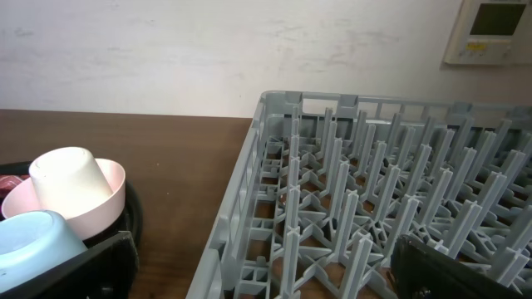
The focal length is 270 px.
- required lateral move for the small white cup at (72, 189): Left
- fingertips to the small white cup at (72, 189) along approach axis: 17.7cm
